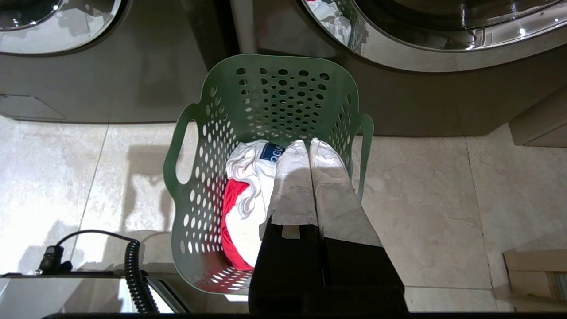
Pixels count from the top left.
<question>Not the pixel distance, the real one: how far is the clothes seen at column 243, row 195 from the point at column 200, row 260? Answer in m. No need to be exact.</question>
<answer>Approx. 0.16 m.</answer>
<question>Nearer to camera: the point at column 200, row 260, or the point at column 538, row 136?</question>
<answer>The point at column 200, row 260.</answer>
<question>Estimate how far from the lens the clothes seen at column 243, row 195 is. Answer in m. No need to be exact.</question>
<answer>Approx. 0.62 m.</answer>
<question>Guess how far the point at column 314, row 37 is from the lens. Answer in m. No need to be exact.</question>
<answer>Approx. 0.46 m.</answer>
